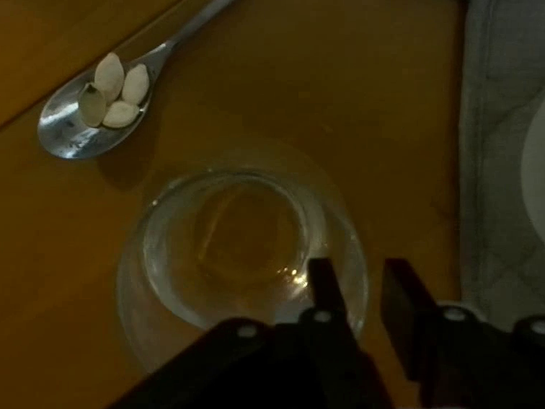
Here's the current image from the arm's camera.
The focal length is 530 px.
In this picture, how far from the camera is pixel [184, 193] in mm?
=> 248 millimetres
does the spoon seen at [61, 132] sit further than 100 millimetres away from the lens
=> yes
What's the range from the camera to pixel [342, 175] in mm?
=> 252 millimetres
Pixel [184, 193] from the spoon seen at [61, 132], distance in mm?
=> 59 millimetres
